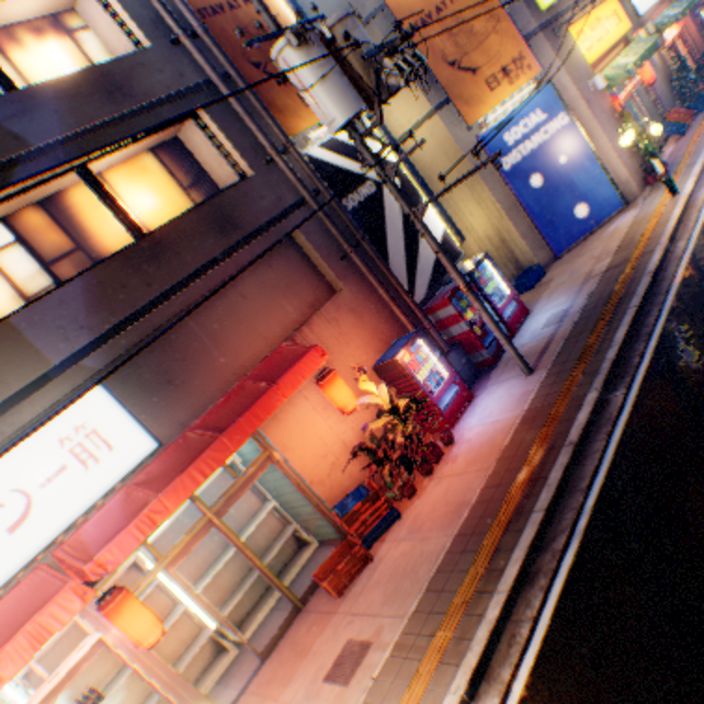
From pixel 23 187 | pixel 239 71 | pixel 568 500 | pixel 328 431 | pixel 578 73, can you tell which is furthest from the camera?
pixel 578 73

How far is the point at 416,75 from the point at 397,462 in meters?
7.10

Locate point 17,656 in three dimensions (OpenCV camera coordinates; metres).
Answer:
(-3.92, 3.64, 7.64)

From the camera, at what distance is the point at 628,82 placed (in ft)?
71.3

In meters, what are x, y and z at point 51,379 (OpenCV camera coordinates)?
(-4.46, 0.41, 9.63)

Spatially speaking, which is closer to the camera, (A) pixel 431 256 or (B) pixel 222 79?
(B) pixel 222 79

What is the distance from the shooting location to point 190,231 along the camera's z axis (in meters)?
11.6

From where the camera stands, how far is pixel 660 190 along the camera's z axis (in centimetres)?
1659

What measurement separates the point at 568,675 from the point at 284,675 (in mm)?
5091

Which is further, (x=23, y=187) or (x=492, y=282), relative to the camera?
(x=492, y=282)

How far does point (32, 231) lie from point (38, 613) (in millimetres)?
6436

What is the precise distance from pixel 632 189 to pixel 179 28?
13115 mm

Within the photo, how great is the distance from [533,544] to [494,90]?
13491 millimetres

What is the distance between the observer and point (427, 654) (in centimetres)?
755

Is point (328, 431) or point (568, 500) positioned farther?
point (328, 431)

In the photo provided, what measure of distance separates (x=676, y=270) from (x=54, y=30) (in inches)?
530

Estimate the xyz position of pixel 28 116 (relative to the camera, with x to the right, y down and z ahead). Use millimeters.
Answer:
(-5244, -3892, 10593)

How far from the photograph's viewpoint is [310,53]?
9.93 metres

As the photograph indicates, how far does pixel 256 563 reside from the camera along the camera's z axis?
1072 cm

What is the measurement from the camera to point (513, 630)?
7.11 m

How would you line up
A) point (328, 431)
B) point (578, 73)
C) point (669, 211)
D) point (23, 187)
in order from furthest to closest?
1. point (578, 73)
2. point (669, 211)
3. point (328, 431)
4. point (23, 187)

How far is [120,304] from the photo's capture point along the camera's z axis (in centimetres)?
1052

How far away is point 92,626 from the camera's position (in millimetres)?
9145
